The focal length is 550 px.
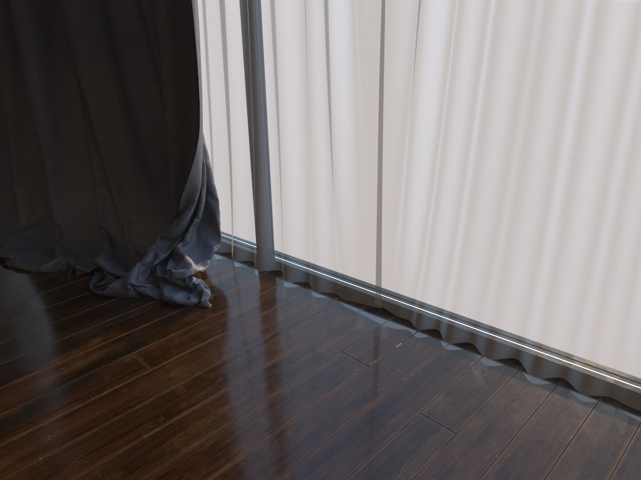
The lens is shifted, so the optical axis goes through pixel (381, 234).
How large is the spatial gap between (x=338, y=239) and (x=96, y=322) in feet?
3.12

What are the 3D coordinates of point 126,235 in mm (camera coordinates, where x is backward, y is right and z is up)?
(-2508, -1161, -6)

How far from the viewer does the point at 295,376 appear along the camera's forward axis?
1792mm

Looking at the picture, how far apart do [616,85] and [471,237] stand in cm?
61

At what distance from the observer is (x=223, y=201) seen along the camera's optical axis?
2476 mm

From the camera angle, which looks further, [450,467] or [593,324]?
[593,324]

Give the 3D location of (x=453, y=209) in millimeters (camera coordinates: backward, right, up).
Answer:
(-1837, 242, 85)

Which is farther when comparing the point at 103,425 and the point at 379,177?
the point at 379,177

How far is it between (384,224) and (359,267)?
231 millimetres

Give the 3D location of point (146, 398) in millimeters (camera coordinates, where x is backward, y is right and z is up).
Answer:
(-1677, -716, -500)

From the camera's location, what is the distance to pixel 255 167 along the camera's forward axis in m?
2.24

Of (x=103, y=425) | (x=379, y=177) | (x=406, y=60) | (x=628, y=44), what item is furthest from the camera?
(x=379, y=177)

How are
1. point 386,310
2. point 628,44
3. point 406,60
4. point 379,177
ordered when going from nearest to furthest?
point 628,44 < point 406,60 < point 379,177 < point 386,310

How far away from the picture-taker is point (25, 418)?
158 cm

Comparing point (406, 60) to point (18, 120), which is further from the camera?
point (18, 120)

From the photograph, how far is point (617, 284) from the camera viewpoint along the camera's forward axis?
1.58 m

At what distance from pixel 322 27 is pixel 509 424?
1.42 m

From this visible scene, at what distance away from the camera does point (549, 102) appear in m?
1.54

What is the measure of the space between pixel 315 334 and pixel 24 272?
137 cm

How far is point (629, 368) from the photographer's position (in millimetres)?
1643

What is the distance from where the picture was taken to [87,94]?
94.3 inches

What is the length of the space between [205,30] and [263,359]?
1.29 metres

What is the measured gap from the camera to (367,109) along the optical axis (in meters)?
1.87
